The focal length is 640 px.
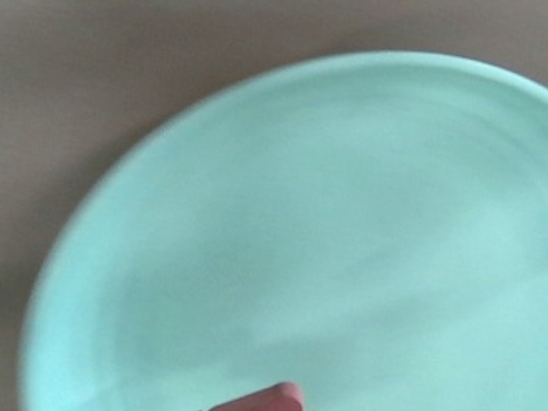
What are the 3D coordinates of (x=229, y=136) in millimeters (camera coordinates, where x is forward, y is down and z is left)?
(175, -18, 12)

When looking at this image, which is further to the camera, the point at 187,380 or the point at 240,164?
the point at 187,380

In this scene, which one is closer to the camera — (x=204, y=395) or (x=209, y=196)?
(x=209, y=196)

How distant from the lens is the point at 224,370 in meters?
0.205

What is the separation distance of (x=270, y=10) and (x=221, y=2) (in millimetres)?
14

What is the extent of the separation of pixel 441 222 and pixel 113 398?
11.6 cm

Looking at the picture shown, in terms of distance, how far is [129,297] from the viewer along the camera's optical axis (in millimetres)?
190

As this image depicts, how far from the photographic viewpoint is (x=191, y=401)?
0.207 m

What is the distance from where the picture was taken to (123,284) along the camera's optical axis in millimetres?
187

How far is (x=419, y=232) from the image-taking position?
0.199 metres

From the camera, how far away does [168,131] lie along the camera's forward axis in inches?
6.17

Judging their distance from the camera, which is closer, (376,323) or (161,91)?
(161,91)

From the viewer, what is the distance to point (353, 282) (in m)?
0.202

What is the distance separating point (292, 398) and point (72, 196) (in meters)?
0.087

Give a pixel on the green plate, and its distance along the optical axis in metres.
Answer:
[426, 237], 0.200 metres

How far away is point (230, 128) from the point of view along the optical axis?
172 millimetres

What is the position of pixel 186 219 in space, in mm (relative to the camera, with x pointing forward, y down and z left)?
(186, 4, 25)

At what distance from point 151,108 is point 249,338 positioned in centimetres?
7.7
